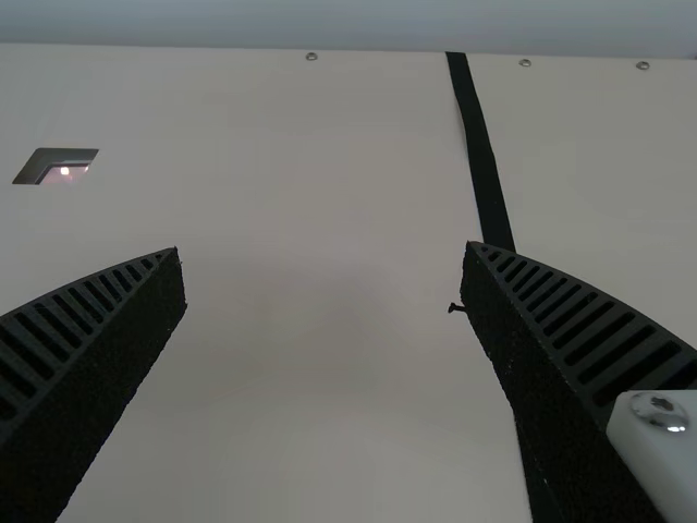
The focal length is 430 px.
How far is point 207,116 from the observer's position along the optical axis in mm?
445

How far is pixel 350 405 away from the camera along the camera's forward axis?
268mm

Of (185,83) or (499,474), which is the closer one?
(499,474)

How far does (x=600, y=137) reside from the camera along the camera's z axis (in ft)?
1.401

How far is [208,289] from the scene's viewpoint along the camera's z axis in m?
0.319

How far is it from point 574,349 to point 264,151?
0.376 m

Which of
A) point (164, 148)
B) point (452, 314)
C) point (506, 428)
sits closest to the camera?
point (506, 428)

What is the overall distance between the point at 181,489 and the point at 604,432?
0.800 ft

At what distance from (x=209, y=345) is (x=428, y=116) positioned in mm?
316

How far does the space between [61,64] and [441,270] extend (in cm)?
51.1

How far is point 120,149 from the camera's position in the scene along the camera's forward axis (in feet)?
1.354

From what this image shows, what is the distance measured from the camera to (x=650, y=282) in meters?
0.324

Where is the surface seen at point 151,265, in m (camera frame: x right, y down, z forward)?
(-0.050, 0.001, 0.109)

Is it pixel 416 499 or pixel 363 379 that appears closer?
pixel 416 499

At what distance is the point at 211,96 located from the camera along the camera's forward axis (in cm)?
46.7

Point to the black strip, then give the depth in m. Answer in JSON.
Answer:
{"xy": [485, 168], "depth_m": 0.398}

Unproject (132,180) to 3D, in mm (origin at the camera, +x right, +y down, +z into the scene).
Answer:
(-198, -74, 388)

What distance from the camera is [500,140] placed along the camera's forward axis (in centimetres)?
42.3
